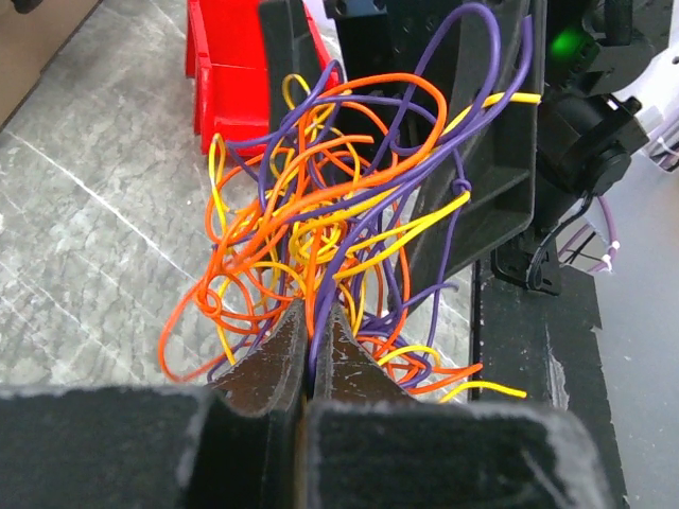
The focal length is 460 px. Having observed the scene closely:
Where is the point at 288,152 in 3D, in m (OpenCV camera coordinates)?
(-0.022, -0.044, 0.197)

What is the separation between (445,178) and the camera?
157mm

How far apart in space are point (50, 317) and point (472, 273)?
334mm

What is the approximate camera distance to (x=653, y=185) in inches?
24.53

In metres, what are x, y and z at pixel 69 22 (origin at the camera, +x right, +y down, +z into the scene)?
(-0.256, -0.220, 0.430)

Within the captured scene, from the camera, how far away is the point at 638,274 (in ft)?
1.599

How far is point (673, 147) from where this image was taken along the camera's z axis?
2.164 ft

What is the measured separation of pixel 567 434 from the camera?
0.032 meters

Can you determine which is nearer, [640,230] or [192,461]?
[192,461]

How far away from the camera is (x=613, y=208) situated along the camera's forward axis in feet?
1.819

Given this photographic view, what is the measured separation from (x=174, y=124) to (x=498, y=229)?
1.098 feet

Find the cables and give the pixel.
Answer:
(336, 203)

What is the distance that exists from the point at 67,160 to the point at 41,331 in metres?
0.150

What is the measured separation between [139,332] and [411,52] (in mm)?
232

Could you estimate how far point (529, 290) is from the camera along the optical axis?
1.383 feet

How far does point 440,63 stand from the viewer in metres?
0.180

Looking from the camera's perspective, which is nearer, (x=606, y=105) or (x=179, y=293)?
(x=179, y=293)

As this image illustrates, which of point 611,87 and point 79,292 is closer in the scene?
point 611,87
